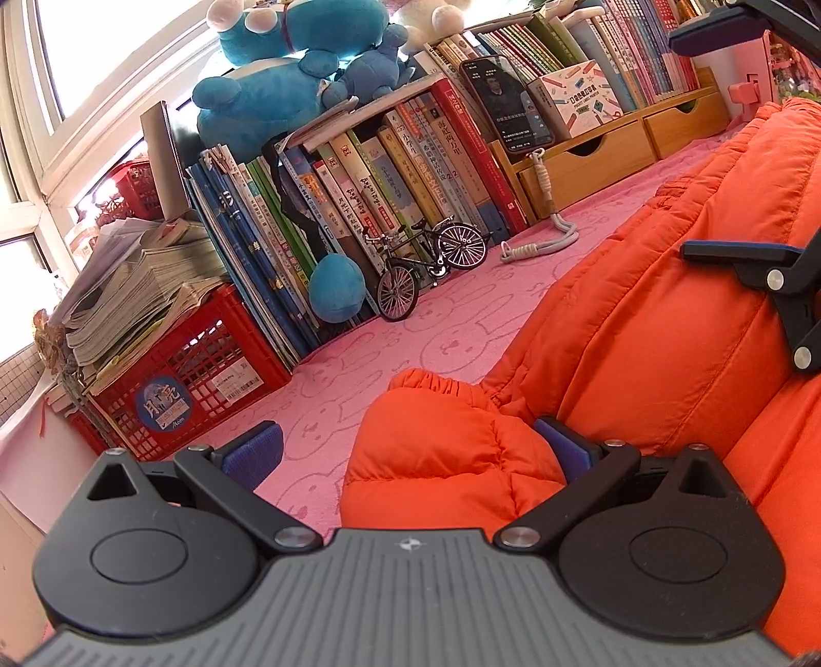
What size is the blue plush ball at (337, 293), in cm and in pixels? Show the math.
True size ≈ 7.9 cm
Endpoints: (337, 254), (337, 322)
Size in the image = 322 − 254 = 68 px
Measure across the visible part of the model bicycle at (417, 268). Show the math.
True size ≈ 14.3 cm
Endpoints: (379, 279), (487, 248)
Size in the image = √((487 − 379)² + (279 − 248)²) = 112 px
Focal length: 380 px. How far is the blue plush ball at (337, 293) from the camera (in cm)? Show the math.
Distance from the camera = focal length × true size ÷ size in the image = 380 × 7.9 ÷ 68 = 44.1 cm
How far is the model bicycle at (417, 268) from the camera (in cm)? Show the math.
Distance from the camera = focal length × true size ÷ size in the image = 380 × 14.3 ÷ 112 = 48.5 cm
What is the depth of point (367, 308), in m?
0.476
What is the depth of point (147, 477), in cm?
7.1
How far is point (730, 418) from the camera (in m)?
0.084
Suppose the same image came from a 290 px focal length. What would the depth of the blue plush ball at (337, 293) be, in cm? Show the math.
Distance from the camera = focal length × true size ÷ size in the image = 290 × 7.9 ÷ 68 = 33.7 cm
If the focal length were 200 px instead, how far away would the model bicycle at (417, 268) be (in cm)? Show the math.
Distance from the camera = focal length × true size ÷ size in the image = 200 × 14.3 ÷ 112 = 25.5 cm
